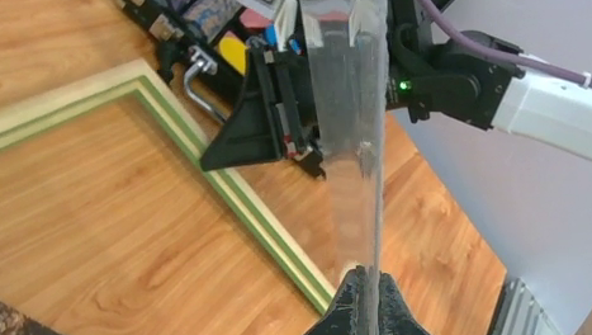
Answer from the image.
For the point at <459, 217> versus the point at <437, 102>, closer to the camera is the point at <437, 102>.
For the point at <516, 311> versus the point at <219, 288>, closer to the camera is the point at <219, 288>.
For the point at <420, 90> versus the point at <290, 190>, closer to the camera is the point at <420, 90>.
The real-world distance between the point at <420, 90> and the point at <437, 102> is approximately 18 mm.
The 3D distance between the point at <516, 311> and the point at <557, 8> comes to 471 mm.
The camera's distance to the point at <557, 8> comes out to 732 mm.
